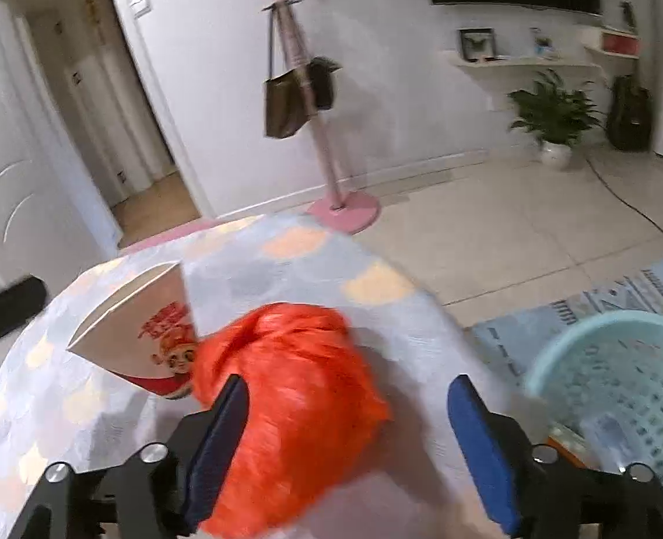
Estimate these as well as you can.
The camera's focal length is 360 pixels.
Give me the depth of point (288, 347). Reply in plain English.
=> Seen from the camera, point (288, 347) lies at a depth of 16cm.
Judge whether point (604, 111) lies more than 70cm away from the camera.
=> Yes.
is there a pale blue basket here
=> Yes.
